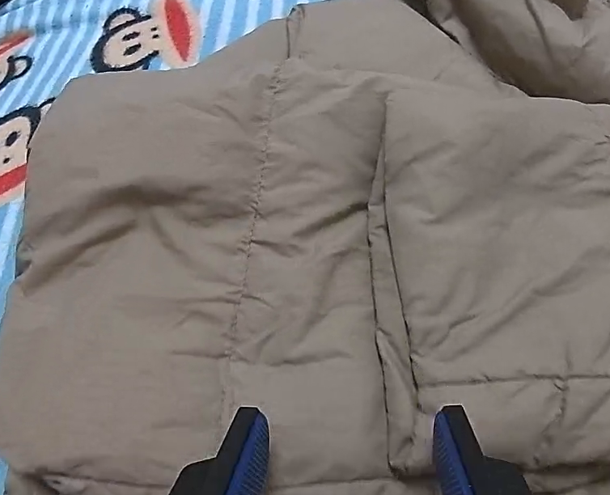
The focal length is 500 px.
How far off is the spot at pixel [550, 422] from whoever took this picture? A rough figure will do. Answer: Approximately 0.12 m.
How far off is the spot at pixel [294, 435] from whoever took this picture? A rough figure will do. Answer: Approximately 0.13 m.
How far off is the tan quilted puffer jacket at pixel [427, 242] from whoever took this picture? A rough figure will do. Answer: Approximately 0.15 m.
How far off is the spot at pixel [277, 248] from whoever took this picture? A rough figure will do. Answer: Approximately 0.16 m.
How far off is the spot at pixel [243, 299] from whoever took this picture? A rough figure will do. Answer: Approximately 0.16 m.
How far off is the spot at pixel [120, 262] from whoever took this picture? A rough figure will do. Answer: Approximately 0.17 m.
